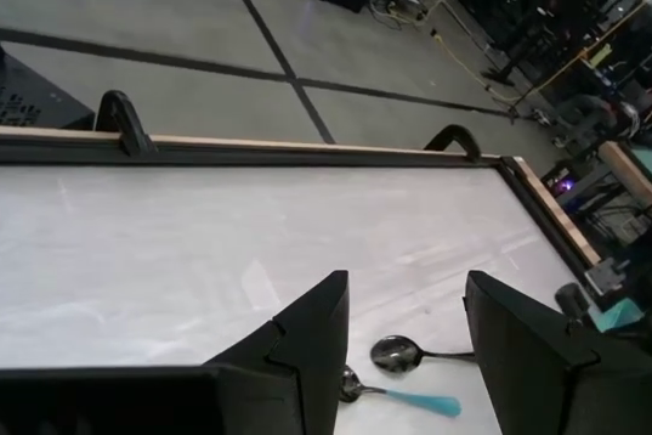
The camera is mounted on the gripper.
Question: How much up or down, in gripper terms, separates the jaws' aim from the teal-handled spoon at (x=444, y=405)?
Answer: Down: 26.0 cm

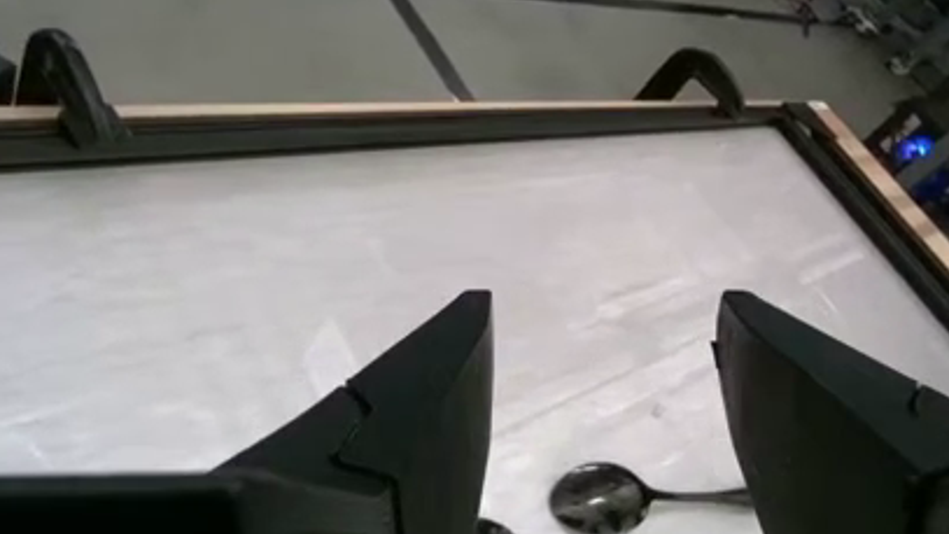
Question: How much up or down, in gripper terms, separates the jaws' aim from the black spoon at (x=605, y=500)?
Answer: Down: 23.3 cm

